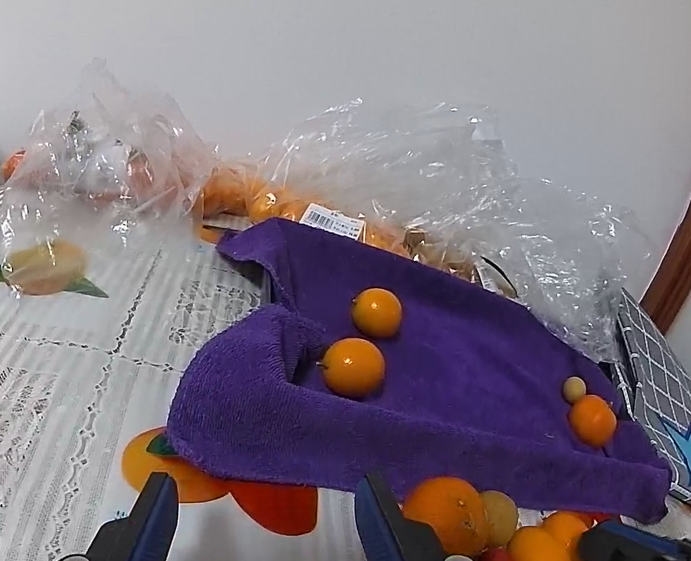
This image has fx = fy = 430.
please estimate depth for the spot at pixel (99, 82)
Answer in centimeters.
23.8 centimeters

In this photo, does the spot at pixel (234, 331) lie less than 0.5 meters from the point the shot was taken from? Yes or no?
yes

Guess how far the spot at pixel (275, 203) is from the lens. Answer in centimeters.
41.8 centimeters

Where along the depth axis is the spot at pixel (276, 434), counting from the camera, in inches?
6.4 inches

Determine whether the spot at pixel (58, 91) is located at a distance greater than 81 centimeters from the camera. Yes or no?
no

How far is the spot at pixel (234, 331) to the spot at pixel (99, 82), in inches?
8.0 inches

